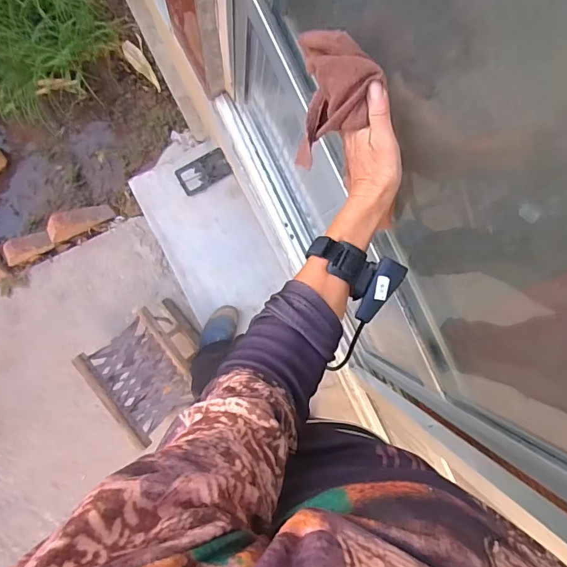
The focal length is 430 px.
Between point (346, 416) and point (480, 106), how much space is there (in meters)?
1.275

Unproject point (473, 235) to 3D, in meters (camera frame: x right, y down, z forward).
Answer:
(0.555, -0.140, 1.278)

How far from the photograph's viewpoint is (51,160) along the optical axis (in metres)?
1.420

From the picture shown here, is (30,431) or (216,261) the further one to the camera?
(30,431)

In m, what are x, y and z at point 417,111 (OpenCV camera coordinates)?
(0.551, -0.704, 1.798)

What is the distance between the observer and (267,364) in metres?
0.364

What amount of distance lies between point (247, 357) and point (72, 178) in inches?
52.76

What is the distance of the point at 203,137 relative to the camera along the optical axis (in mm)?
1413

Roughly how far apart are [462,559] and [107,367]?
1.129 meters

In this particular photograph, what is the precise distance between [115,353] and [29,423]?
574 millimetres

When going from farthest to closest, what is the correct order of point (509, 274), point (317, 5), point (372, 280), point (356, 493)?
point (317, 5) > point (509, 274) > point (372, 280) > point (356, 493)

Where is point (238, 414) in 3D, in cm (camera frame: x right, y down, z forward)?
(-3.0, 8.8, 28.9)

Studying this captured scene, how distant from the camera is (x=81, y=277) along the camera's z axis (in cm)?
145.6

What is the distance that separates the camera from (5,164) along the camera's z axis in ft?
4.548

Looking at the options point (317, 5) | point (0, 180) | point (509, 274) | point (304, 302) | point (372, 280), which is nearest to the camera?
point (304, 302)

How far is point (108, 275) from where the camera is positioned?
4.702 feet

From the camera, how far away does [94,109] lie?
4.767 ft

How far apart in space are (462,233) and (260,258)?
2.005ft

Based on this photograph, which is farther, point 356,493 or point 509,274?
point 509,274

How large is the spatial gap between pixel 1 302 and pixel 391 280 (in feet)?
4.697

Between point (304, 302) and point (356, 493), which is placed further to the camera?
point (304, 302)

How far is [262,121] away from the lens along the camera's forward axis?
112.1cm

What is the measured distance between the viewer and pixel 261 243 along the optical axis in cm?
135.3
